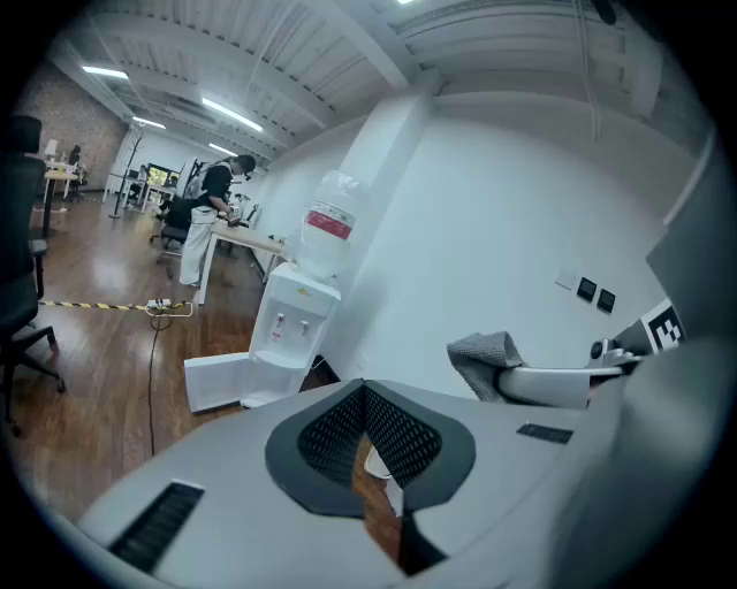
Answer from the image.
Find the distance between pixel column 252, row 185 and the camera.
That's 363 cm.

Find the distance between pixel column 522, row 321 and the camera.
That's 69 cm.

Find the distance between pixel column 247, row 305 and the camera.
That's 169 cm.

